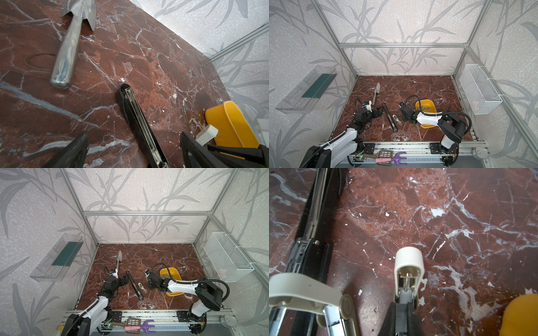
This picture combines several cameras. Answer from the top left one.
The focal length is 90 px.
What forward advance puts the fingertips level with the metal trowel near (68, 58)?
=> 7.8 centimeters
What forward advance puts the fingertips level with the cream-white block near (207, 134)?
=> 7.0 centimeters
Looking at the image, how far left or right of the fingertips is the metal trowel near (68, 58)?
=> Left 9.4 centimeters
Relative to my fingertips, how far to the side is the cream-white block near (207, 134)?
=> Right 15.5 centimeters
